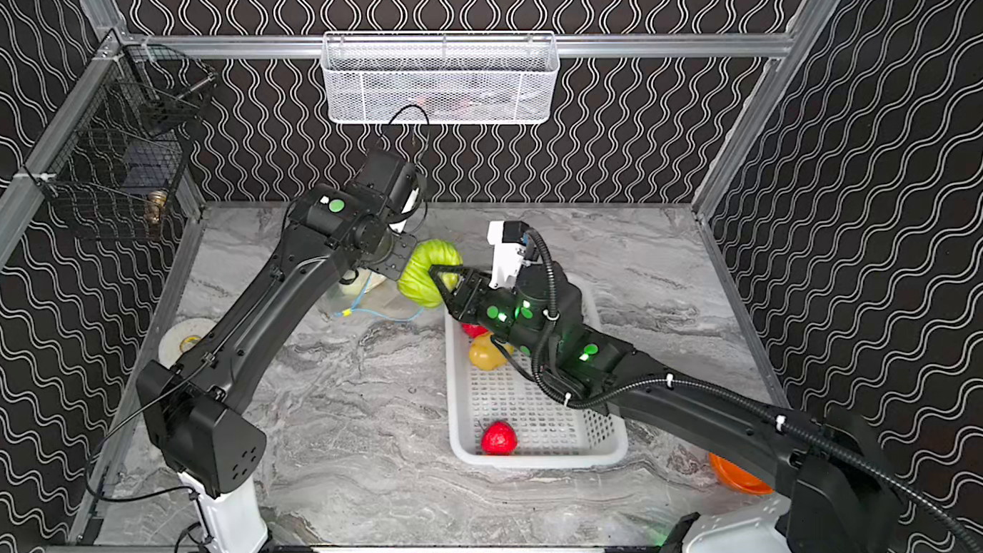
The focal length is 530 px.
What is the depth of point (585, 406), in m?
0.574
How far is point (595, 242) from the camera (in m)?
1.171
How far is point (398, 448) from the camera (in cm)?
88.2
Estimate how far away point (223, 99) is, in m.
1.061
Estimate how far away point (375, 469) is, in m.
0.858
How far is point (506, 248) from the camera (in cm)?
68.6
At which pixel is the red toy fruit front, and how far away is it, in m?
(498, 438), 0.829 m
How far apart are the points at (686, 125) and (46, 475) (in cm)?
129.1
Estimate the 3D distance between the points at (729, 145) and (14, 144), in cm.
126.4
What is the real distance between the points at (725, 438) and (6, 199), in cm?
86.7
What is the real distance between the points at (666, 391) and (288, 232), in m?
0.406
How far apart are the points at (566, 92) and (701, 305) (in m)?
0.502
